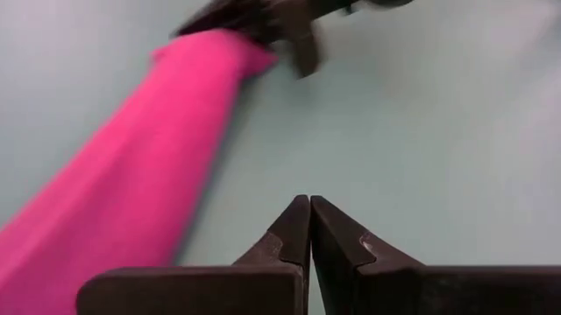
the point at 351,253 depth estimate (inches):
2.5
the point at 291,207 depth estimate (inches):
3.7
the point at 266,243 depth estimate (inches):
2.7
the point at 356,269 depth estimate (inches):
2.2
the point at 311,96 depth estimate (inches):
9.8
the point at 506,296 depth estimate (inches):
1.4
